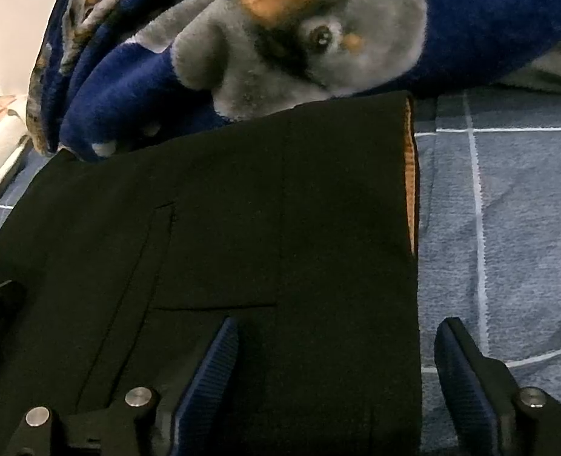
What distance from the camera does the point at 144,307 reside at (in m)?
0.14

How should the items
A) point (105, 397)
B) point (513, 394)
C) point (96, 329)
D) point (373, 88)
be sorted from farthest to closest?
1. point (373, 88)
2. point (96, 329)
3. point (105, 397)
4. point (513, 394)

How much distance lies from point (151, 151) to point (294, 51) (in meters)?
0.10

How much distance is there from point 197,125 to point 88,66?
11.2 centimetres

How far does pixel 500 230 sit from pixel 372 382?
8.5 cm

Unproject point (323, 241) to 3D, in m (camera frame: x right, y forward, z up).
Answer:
(0.014, 0.121, -0.004)

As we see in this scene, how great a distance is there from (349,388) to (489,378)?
0.120ft

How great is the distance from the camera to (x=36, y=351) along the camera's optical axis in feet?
0.52

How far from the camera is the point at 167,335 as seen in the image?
13.2 cm

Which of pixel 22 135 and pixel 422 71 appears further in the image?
pixel 22 135

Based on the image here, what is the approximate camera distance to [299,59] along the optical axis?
181 millimetres

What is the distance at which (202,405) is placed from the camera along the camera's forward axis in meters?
0.09

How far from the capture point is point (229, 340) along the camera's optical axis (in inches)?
4.23

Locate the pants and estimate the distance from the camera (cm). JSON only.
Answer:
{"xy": [242, 229], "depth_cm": 14.3}

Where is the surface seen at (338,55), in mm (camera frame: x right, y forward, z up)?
(27, 173, 87)

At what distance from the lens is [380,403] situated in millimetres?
86

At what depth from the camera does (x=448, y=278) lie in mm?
127

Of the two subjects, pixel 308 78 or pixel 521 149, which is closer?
pixel 521 149
